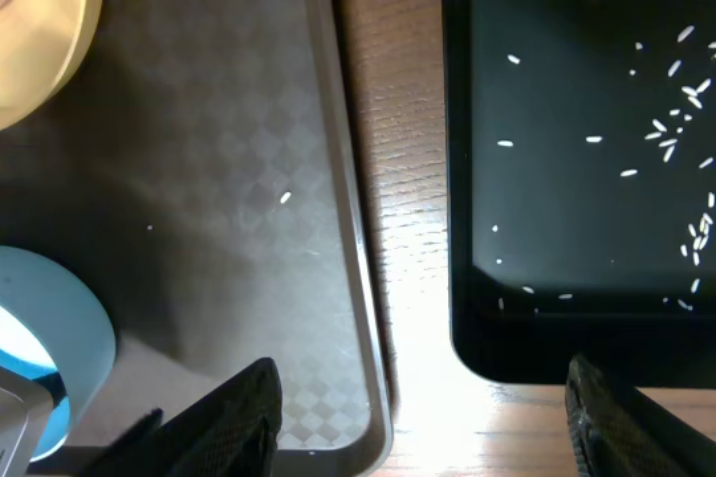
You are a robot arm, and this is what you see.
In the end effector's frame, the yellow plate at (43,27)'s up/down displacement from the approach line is 7.7cm up.
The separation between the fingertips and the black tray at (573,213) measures 13.3cm.
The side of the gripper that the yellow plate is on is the left.
